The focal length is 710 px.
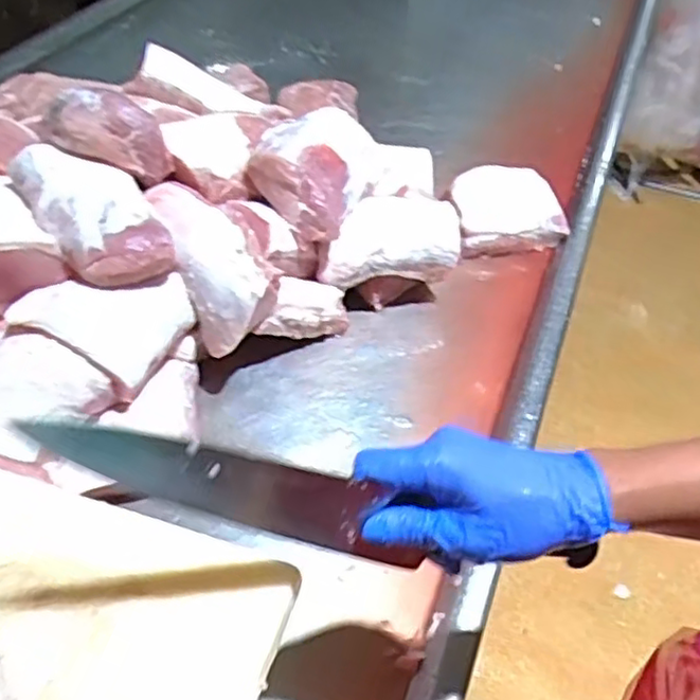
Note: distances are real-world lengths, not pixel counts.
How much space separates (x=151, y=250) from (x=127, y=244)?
0.077 ft

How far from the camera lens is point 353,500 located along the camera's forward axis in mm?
402

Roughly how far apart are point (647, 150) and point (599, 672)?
1945 mm

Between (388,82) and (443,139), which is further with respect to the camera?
(388,82)

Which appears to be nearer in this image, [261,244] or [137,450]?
[137,450]

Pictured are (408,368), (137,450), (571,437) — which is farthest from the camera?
(571,437)

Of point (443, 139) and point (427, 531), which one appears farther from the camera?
point (443, 139)

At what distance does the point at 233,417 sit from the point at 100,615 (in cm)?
34.8

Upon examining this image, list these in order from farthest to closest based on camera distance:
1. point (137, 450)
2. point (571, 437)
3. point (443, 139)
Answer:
point (571, 437), point (443, 139), point (137, 450)

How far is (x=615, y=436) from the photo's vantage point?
77.14 inches

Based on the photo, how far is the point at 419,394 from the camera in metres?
0.793

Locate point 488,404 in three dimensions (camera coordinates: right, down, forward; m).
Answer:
(0.157, 0.061, 0.799)

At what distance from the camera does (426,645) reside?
0.590 meters

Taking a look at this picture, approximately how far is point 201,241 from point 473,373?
342 mm

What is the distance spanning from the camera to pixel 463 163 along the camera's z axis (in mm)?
1171

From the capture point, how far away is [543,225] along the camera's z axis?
0.972 metres

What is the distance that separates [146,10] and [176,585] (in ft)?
5.113

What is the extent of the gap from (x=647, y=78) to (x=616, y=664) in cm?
183.6

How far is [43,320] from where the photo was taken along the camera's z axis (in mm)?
663

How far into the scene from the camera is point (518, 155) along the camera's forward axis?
1345mm

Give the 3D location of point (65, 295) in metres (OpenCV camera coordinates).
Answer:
(-0.273, -0.052, 0.678)

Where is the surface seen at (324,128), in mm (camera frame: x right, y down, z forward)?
(-31, -271, 867)

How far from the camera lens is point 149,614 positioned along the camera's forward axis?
0.427 metres
